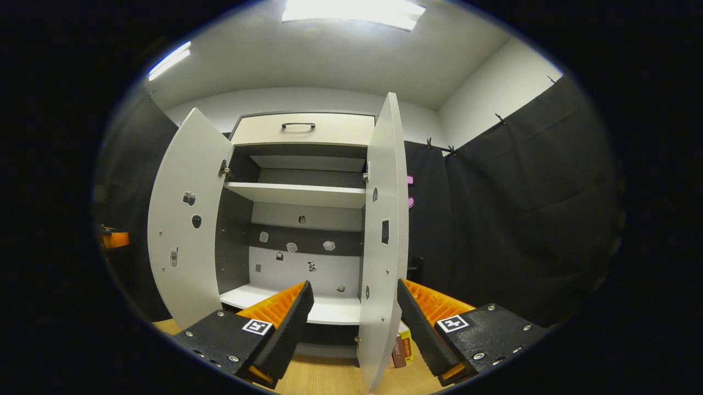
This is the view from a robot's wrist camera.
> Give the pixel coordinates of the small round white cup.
This photo doesn't show any small round white cup.
> What distance is there between the curved dark handle at pixel (298, 124) and point (438, 208)? A rough figure will do.
98 cm
